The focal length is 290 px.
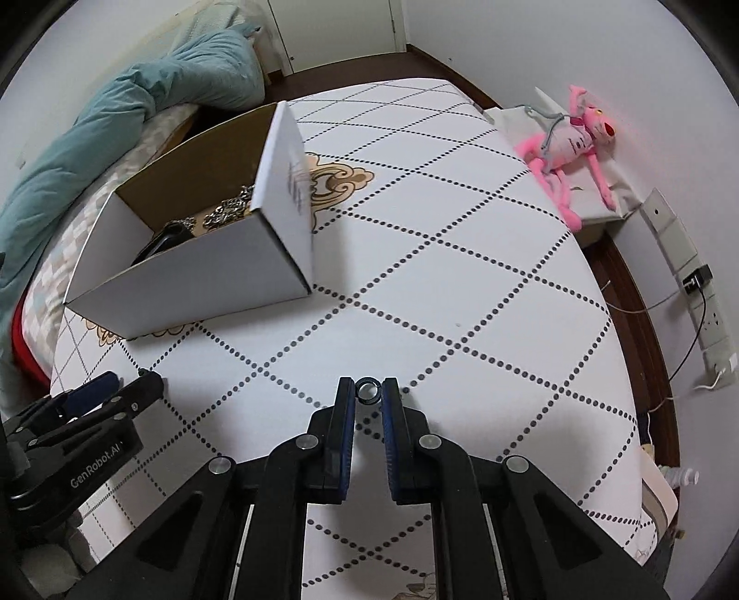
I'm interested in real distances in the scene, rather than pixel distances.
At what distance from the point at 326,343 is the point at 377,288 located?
1.63 inches

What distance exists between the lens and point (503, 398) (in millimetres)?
122

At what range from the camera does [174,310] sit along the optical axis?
15.0 centimetres

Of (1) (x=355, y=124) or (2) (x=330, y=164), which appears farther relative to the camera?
(1) (x=355, y=124)

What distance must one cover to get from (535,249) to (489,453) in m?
0.12

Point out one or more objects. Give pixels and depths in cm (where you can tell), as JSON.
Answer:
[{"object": "small dark ring", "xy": [368, 392]}, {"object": "teal duvet", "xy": [120, 120]}, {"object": "pink plush toy", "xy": [573, 143], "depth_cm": 43.2}, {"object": "worktop", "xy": [485, 258], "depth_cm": 15.4}]

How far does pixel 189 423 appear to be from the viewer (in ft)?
0.46

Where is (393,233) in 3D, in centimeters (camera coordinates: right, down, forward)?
(1.7, -4.9, 17.1)

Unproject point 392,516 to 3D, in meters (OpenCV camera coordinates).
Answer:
(0.012, 0.096, 0.108)

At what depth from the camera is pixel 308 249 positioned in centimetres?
16.5

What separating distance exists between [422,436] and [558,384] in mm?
93

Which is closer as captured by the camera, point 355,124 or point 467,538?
point 467,538

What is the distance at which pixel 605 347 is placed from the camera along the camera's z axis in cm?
11.9

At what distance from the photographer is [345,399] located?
0.10 metres

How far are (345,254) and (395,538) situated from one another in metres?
0.16

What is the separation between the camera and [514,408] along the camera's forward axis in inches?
4.69

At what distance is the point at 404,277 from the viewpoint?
0.517ft

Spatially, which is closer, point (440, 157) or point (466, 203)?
point (466, 203)
